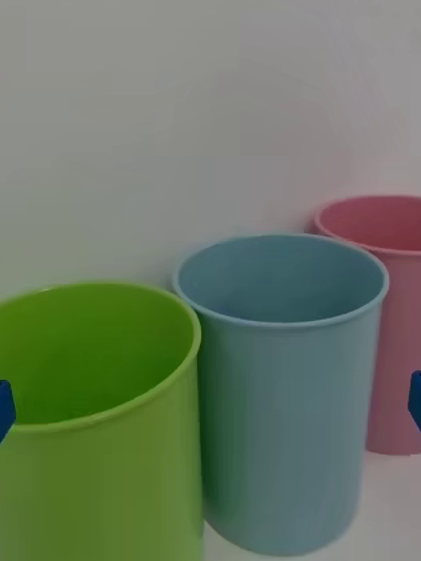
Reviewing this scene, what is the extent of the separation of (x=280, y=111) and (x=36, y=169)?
22.8 centimetres

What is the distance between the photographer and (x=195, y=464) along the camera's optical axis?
365 millimetres

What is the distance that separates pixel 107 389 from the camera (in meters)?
0.429

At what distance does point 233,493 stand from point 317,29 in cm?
40.9

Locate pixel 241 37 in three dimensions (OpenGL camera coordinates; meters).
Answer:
(0.026, 0.203, -0.424)

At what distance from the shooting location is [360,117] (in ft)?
1.752

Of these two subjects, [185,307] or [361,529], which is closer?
[185,307]

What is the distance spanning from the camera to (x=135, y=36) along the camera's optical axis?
37.6cm

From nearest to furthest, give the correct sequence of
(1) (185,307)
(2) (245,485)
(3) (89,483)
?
(3) (89,483)
(1) (185,307)
(2) (245,485)

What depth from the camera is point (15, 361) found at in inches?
15.41

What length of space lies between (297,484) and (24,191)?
11.76 inches

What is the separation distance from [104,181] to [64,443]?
8.14 inches

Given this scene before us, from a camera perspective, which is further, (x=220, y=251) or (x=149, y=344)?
(x=220, y=251)

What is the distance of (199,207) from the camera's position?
461mm

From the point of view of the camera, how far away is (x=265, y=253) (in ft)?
1.596

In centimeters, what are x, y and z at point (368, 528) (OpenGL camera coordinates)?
(13.7, -21.4, -46.5)

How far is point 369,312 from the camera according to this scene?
1.182 ft

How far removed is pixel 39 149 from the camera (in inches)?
14.50

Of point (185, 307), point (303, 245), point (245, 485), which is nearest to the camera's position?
point (185, 307)

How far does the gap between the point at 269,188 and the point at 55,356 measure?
0.809 feet

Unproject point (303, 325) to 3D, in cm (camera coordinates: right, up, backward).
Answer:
(6.0, -2.9, -34.2)

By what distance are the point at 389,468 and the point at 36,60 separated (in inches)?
18.82
